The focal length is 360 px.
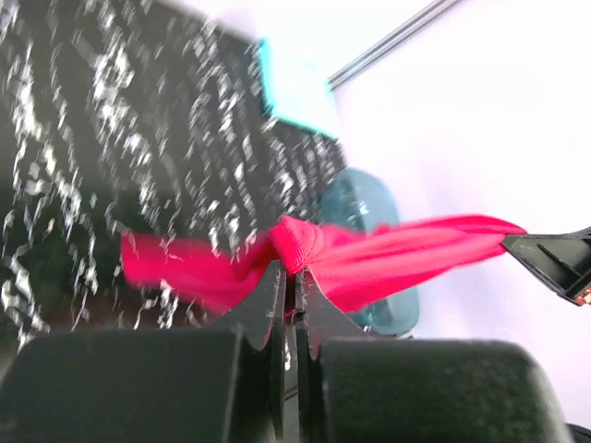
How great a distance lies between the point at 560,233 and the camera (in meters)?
0.701

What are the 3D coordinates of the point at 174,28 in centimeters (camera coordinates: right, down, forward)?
(-22.6, -36.6, 66.2)

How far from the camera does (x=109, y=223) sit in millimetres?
463

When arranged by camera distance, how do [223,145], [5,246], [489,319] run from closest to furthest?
[5,246]
[223,145]
[489,319]

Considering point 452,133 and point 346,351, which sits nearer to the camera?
point 346,351

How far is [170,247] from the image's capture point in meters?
0.514

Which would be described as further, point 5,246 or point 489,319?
point 489,319

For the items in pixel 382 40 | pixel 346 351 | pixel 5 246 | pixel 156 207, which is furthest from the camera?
pixel 382 40

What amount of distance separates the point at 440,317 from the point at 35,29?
3.037ft

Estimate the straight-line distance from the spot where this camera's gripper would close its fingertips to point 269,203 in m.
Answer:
0.552

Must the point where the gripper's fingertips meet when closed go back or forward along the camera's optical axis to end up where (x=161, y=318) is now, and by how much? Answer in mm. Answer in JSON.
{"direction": "forward", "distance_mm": 323}

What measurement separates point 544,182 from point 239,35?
2.354ft

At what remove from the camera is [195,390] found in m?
0.031

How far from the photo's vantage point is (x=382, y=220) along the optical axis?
2.991 feet

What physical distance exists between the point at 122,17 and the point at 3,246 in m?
0.417

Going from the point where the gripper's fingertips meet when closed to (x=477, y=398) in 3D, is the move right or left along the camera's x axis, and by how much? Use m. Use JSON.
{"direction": "right", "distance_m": 0.018}

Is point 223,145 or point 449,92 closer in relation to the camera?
point 223,145

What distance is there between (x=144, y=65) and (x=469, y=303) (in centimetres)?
81.1

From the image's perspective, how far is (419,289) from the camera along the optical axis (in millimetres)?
892

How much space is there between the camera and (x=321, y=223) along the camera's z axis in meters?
0.800

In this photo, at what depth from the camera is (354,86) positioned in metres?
1.013

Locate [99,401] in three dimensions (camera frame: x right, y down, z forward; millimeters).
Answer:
(-17, 15, 31)

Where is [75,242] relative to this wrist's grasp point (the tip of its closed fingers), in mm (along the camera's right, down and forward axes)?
(-263, 1, 278)

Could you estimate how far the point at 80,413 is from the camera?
30 millimetres

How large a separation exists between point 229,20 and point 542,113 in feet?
2.207

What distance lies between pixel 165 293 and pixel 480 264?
666mm

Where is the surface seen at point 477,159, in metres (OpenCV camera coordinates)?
(0.404, -0.147, 0.799)
